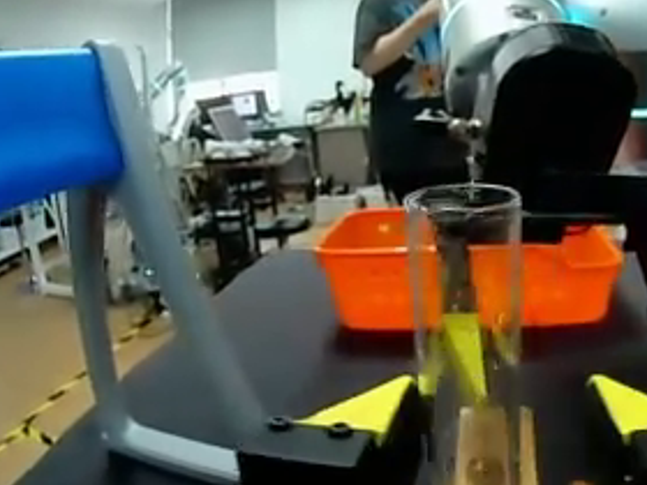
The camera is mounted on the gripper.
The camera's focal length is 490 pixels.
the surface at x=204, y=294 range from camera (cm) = 27.1
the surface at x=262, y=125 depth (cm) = 549.6
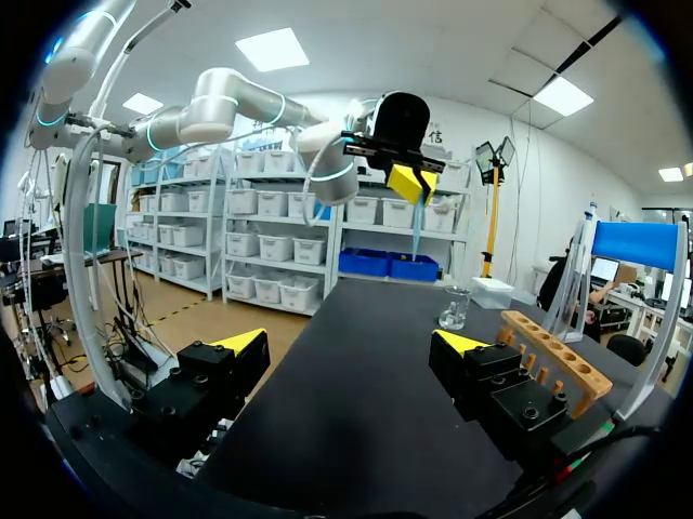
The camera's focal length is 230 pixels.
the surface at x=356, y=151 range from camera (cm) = 25.6
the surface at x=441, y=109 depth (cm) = 215.8
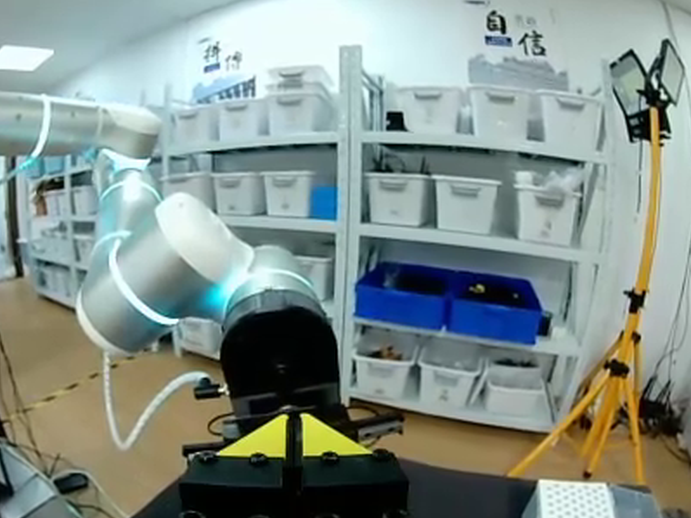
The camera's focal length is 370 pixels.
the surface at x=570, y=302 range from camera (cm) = 176.1
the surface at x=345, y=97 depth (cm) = 154.1
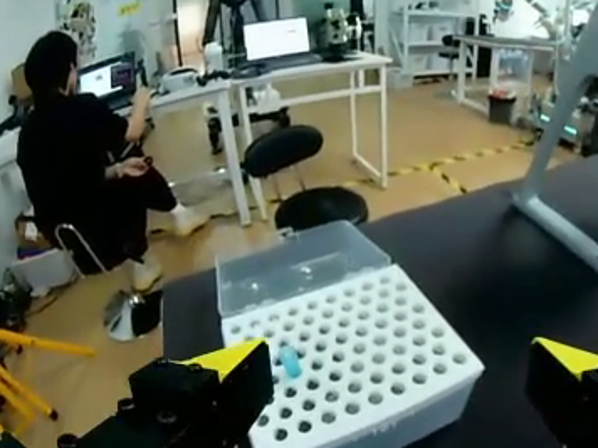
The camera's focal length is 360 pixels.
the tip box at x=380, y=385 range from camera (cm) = 17.0
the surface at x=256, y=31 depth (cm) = 168.3
